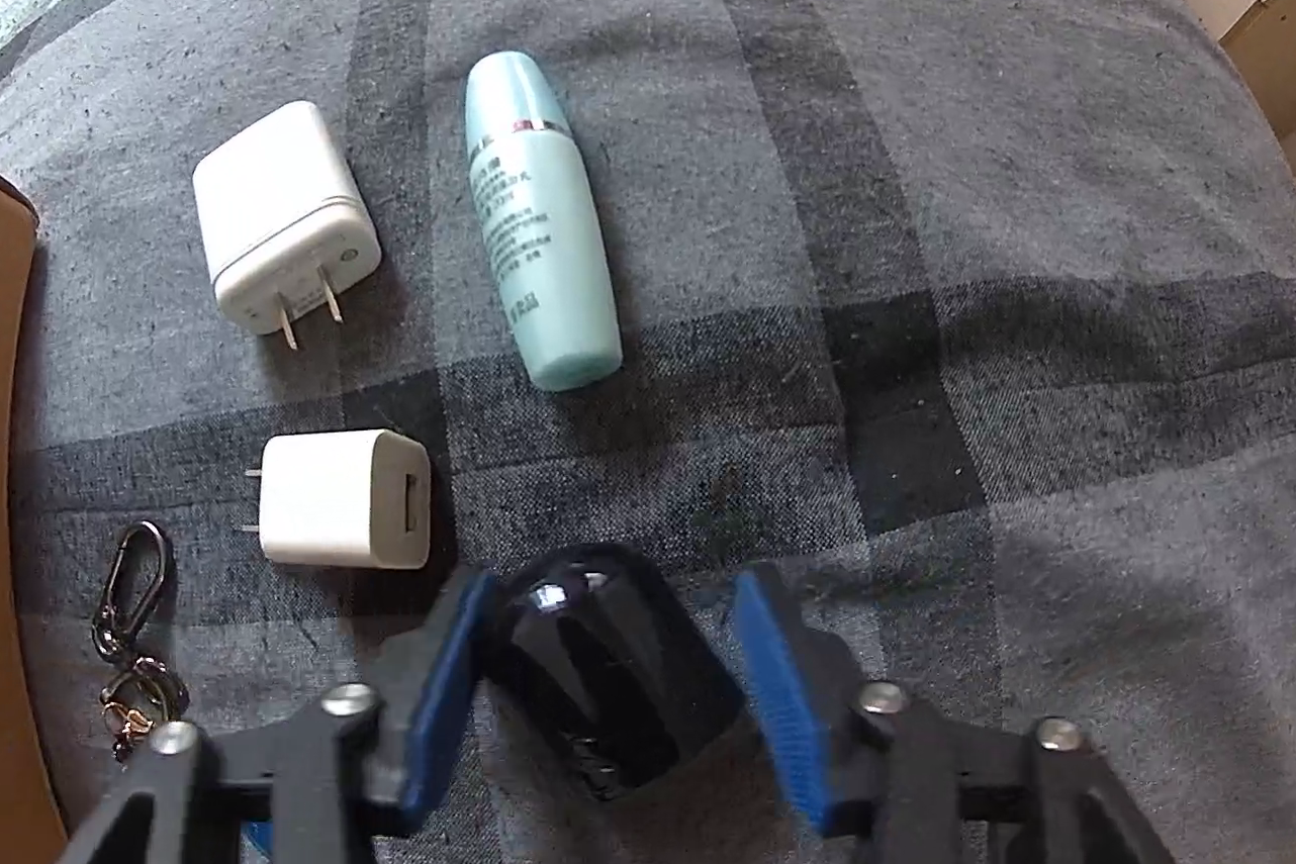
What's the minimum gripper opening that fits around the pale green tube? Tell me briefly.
roughly 2.4 cm
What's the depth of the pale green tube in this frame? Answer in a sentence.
It's 12.2 cm away.
